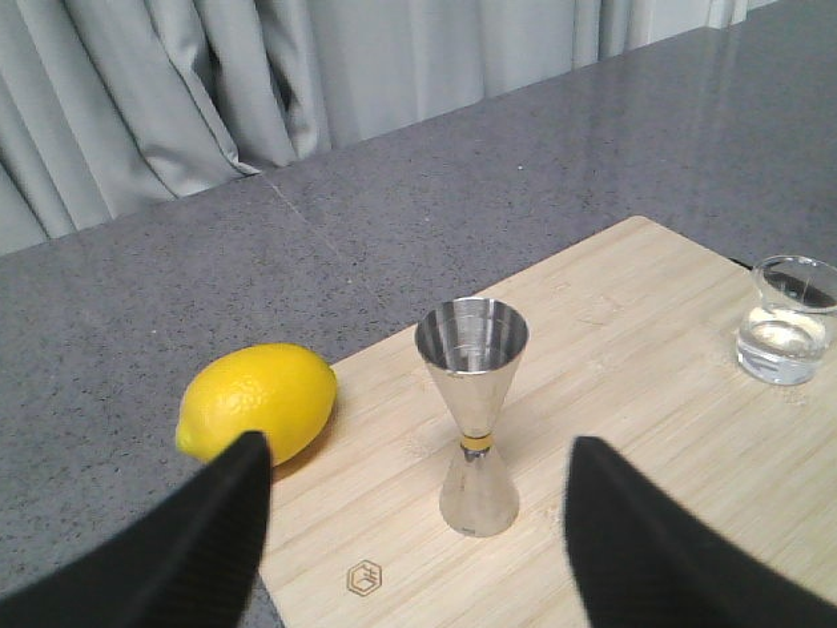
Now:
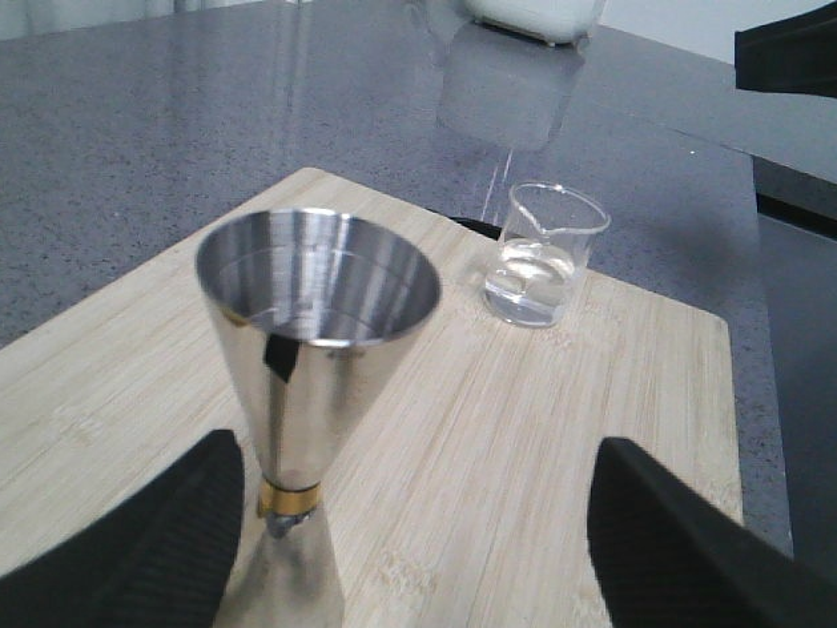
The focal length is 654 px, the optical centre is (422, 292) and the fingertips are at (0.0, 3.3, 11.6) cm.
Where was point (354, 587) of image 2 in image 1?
[526, 511]
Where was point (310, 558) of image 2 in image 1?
[487, 477]
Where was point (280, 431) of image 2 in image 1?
[456, 408]
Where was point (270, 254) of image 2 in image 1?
[456, 321]
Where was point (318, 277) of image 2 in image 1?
[482, 331]
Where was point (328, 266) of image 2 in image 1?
[484, 326]
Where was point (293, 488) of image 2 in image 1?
[470, 436]
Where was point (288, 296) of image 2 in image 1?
[467, 340]
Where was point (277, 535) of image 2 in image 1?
[468, 461]
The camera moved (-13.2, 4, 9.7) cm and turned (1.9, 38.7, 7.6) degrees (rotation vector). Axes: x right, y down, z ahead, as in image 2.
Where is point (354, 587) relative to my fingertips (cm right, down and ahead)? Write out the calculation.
In image 1: (526, 511)
Lens distortion: small
Corrected for the turn = (526, 511) rotated by (-1.9, -38.7, -7.6) degrees = (86, 579)
Disparity in x = 86 - 354 = -268 px
Pixels from centre = 86 - 422 = -336 px
Depth = (focal length * move right - pixels from centre * move ahead) / disparity = (654 * (-13.2) - (-336) * 9.7) / (-268) = (-8632.8 - (-3259.2)) / (-268) = -5373.6 / (-268) = 20.1 cm
Right of the camera = (x - centre x) * depth / focal length = (354 - 422) * 20.1 / 654 = -2.1 cm
Down from the camera = (y - centre y) * depth / focal length = (587 - 292) * 20.1 / 654 = 9.1 cm
From the fingertips = (right, down, depth) - fingertips = (-2.1, 9.1, 20.1) - (0.0, 3.3, 11.6) = (-2.1, 5.8, 8.5) cm
Between the fingers? no
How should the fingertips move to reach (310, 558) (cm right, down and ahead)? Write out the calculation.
In image 1: (487, 477)
Lens distortion: small
Corrected for the turn = (487, 477) rotated by (-1.9, -38.7, -7.6) degrees = (30, 557)
Disparity in x = 30 - 310 = -280 px
Pixels from centre = 30 - 422 = -392 px
Depth = (focal length * move right - pixels from centre * move ahead) / disparity = (654 * (-13.2) - (-392) * 9.7) / (-280) = (-8632.8 - (-3802.4)) / (-280) = -4830.4 / (-280) = 17.3 cm
Right of the camera = (x - centre x) * depth / focal length = (310 - 422) * 17.3 / 654 = -3.0 cm
Down from the camera = (y - centre y) * depth / focal length = (558 - 292) * 17.3 / 654 = 7.0 cm
From the fingertips = (right, down, depth) - fingertips = (-3.0, 7.0, 17.3) - (0.0, 3.3, 11.6) = (-3.0, 3.7, 5.7) cm
Between the fingers? no
